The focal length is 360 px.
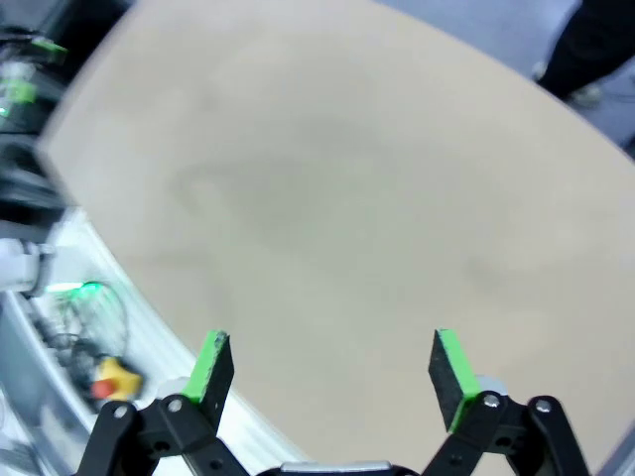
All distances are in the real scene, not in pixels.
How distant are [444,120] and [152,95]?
50.0 centimetres

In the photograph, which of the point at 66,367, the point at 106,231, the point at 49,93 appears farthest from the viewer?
the point at 49,93

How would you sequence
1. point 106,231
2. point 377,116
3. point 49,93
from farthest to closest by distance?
point 49,93
point 106,231
point 377,116

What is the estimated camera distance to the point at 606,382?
0.325 meters

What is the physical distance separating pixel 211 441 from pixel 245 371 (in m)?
0.399

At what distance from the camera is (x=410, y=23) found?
1.503 ft

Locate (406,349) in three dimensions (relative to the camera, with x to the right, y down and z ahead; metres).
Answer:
(0.105, 0.125, 0.407)

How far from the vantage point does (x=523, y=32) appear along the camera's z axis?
1254mm

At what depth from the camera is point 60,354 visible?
28.98 inches

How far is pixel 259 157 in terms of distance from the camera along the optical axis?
1.610ft

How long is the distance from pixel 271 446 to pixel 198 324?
0.285 metres

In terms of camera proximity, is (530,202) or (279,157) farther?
(279,157)

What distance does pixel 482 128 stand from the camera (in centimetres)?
41.3

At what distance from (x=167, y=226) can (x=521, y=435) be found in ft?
1.746

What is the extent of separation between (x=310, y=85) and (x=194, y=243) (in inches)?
11.15

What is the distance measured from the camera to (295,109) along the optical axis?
48.5cm

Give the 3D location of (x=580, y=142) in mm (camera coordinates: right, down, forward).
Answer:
(350, -136, 374)

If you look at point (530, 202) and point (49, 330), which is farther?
point (49, 330)

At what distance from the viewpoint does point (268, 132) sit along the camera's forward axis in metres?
0.492

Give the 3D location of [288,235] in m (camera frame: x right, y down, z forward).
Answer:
(-0.039, -0.012, 0.465)

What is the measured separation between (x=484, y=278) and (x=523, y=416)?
0.330 m

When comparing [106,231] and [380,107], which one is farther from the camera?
[106,231]

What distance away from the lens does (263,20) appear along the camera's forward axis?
20.67 inches
